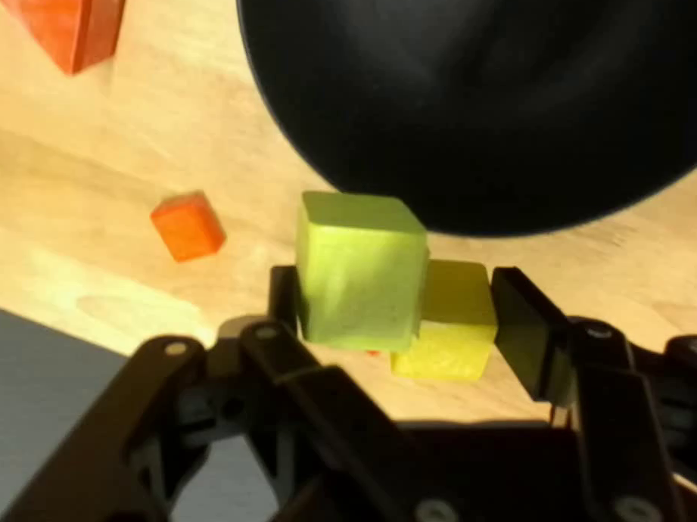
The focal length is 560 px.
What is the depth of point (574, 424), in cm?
9.2
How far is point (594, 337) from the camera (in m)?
0.121
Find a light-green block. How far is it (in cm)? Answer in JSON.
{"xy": [356, 288], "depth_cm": 14.0}
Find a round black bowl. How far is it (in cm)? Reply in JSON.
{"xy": [497, 106], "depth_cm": 24.4}
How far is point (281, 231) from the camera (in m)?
0.310
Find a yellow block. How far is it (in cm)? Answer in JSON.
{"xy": [449, 347], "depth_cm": 15.4}
